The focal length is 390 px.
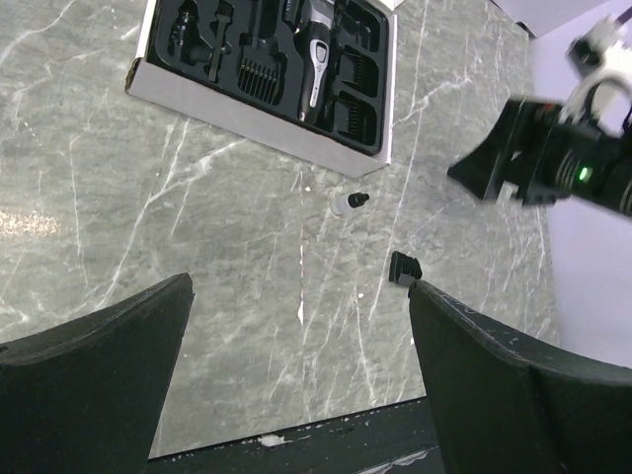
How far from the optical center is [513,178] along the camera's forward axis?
1.225ft

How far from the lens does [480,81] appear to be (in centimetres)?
69.8

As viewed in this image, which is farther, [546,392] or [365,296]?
[365,296]

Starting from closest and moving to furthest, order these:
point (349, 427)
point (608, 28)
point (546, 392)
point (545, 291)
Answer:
point (546, 392), point (608, 28), point (349, 427), point (545, 291)

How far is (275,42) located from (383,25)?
0.169 metres

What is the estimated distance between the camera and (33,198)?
0.965 ft

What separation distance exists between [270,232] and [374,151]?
149 mm

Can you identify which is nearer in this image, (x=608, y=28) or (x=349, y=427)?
(x=608, y=28)

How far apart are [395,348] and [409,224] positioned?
0.167 m

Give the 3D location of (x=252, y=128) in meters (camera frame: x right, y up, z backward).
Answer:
(-0.063, 0.112, -0.389)

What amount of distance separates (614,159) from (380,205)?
25.4 cm

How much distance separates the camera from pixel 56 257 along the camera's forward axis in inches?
11.75

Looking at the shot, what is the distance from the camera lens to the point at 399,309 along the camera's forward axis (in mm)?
504

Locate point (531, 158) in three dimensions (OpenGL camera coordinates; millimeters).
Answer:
(201, 75, -354)

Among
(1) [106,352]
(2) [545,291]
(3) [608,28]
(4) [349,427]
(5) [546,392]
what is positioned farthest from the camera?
(2) [545,291]

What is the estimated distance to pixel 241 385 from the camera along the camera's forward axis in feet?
1.217

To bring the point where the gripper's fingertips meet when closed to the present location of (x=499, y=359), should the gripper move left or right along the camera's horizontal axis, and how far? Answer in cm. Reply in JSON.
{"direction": "right", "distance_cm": 4.3}

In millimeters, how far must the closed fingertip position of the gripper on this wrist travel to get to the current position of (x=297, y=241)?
279

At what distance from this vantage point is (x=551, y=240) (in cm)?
78.8

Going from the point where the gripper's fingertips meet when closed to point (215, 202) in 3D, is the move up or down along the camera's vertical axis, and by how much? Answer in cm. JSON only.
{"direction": "up", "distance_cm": 5.4}

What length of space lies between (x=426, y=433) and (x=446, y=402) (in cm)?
45.8

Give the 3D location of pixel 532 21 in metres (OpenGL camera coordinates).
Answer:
(0.476, 0.476, -0.832)

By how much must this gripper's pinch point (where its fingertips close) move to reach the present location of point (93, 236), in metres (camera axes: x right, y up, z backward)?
(-0.175, 0.020, -0.165)

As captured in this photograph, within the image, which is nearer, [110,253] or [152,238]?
[110,253]

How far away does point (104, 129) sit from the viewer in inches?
12.95

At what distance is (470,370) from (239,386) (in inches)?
12.58

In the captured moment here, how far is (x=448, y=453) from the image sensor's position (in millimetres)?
104
